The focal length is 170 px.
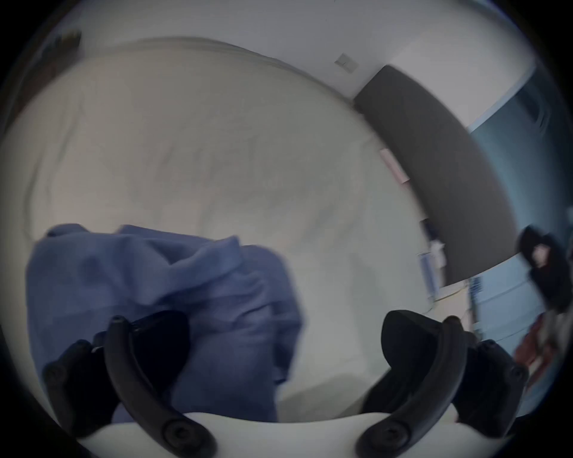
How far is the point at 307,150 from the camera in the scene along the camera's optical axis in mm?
313

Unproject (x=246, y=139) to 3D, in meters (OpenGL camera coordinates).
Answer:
(-0.064, 0.142, -0.237)

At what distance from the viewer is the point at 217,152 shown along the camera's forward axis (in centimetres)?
19.9

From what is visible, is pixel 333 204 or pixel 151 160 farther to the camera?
pixel 333 204

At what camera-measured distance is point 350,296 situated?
22.5 centimetres

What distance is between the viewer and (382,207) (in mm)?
404

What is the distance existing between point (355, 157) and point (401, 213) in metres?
0.247

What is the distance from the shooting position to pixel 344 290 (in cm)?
22.2

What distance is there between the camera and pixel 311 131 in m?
0.364

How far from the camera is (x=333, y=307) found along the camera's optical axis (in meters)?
0.201

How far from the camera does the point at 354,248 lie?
0.268 meters

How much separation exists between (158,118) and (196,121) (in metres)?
0.063

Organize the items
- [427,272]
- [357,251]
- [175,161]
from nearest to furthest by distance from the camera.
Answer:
[175,161] < [357,251] < [427,272]

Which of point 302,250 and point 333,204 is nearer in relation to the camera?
point 302,250

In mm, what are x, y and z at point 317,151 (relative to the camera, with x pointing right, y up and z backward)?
(66, 167, -333)

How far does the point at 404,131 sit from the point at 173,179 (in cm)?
117.3

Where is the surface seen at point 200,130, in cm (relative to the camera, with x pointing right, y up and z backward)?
(-12.5, 14.4, -19.8)

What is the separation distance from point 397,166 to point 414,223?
0.416 metres

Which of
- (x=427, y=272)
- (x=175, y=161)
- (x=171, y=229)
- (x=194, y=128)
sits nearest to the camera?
(x=171, y=229)

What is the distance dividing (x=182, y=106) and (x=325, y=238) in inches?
12.65

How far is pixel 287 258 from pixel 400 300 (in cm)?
30.2

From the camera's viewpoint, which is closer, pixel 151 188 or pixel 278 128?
pixel 151 188

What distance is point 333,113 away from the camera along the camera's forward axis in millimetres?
565
